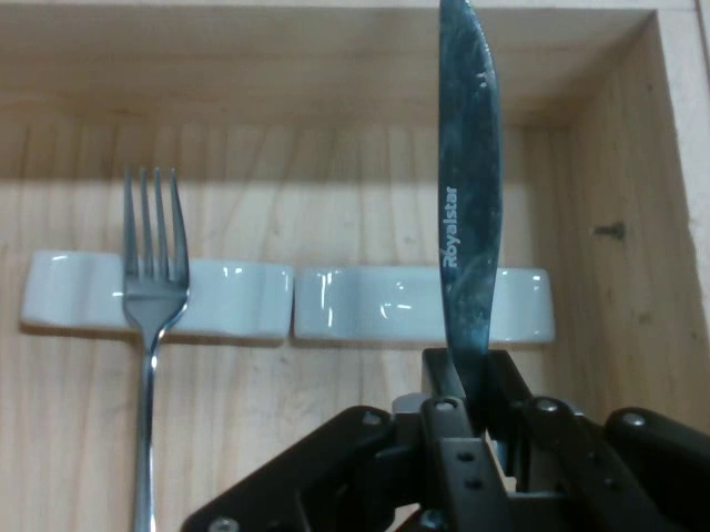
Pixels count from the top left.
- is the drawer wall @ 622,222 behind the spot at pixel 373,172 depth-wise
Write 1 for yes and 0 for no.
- 0
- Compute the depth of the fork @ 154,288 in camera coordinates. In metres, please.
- Roughly 0.290 metres.
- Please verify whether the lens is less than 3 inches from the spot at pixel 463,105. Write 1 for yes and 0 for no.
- 0
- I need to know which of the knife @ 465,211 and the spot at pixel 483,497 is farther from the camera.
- Probably the knife @ 465,211.
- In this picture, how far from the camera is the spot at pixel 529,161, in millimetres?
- About 330 millimetres.
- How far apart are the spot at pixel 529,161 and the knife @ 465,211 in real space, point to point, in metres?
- Straight line: 0.170 metres.
